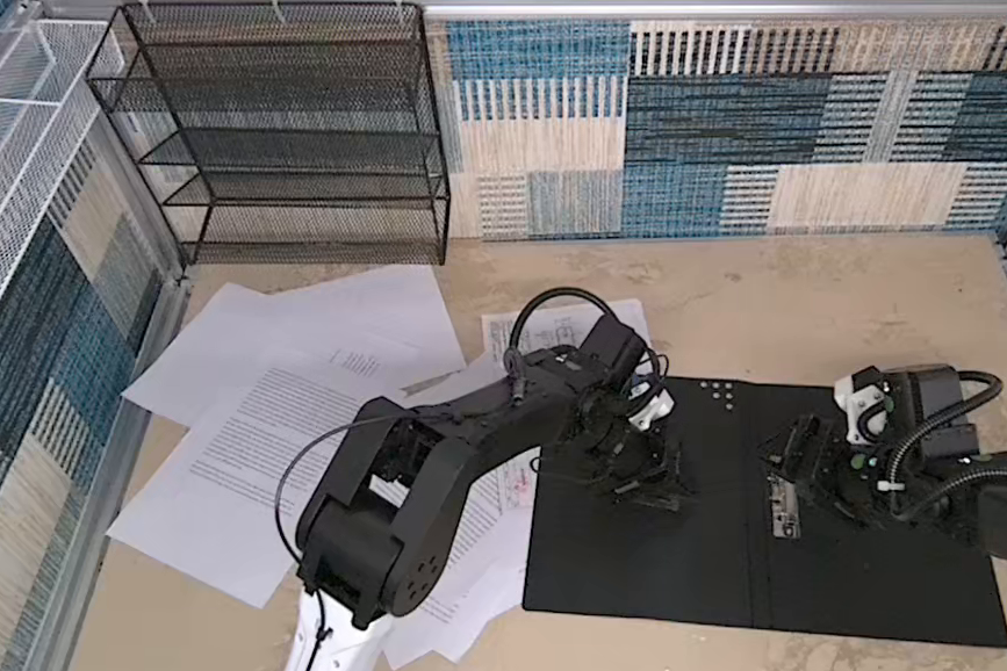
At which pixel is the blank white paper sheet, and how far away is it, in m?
(238, 327), 1.159 m
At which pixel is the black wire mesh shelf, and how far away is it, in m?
(266, 132), 1.127 m
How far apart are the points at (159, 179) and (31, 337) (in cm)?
30.8
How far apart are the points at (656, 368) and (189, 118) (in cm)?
68.0
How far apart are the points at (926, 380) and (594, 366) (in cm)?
29.9
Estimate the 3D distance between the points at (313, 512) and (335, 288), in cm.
63.4
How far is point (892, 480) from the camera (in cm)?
72.2
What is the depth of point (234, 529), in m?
0.580
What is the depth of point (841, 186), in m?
1.214
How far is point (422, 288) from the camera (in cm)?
119.7
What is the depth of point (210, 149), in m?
1.137
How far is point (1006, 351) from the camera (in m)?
1.121
